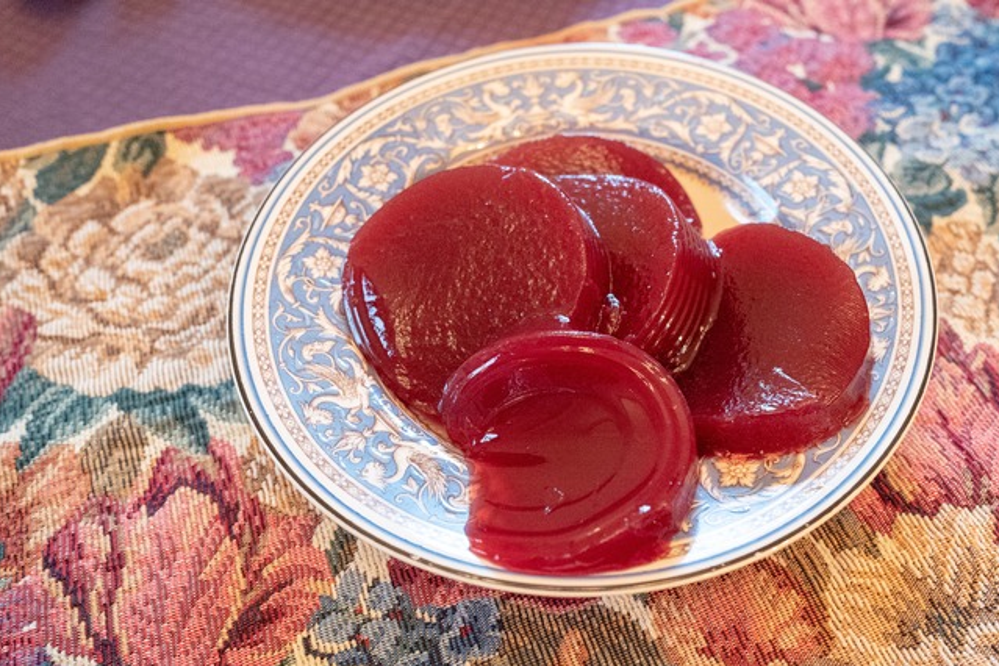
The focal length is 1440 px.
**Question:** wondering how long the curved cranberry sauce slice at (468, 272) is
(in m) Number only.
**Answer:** 0.073

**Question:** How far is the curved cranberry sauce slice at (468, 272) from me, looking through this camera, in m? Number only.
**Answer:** 0.406

